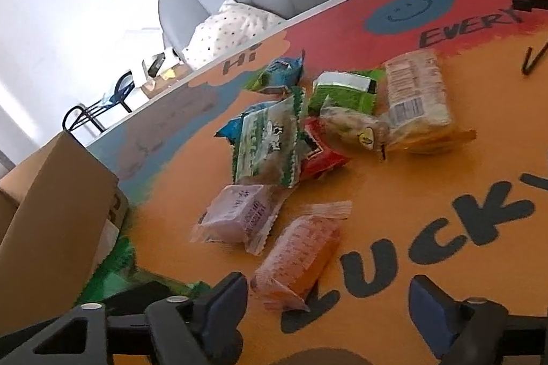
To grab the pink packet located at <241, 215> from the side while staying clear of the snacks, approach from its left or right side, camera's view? left
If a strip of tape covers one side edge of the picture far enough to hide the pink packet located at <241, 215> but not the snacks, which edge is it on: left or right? left
